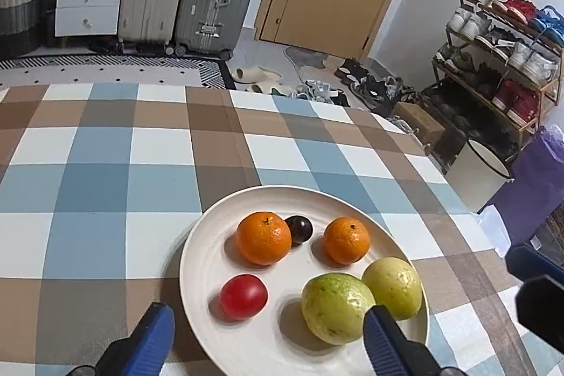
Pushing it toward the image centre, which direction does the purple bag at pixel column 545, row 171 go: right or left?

Left.

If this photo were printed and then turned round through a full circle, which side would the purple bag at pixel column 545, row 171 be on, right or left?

Right.

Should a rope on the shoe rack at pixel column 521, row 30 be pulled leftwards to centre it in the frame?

Yes.

